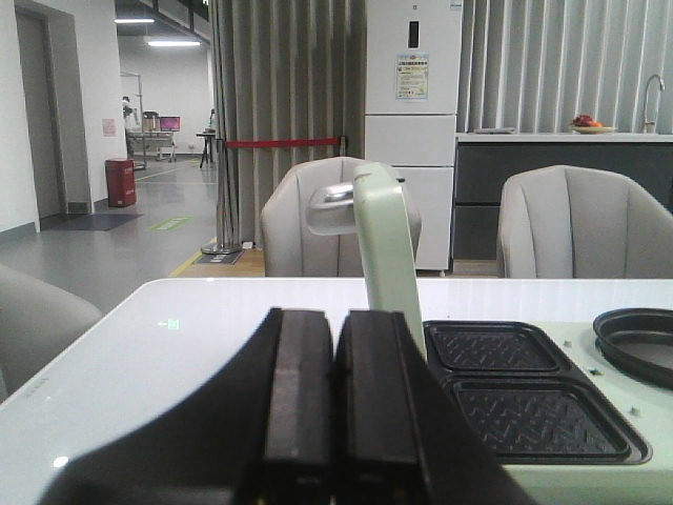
Comparing how far point (274,396) and point (572,460) are from the camera, the farther is point (572,460).
The distance from the camera to point (452,288) is 88.5 centimetres.
From the lens, point (68,411) is about 52.1 centimetres away.
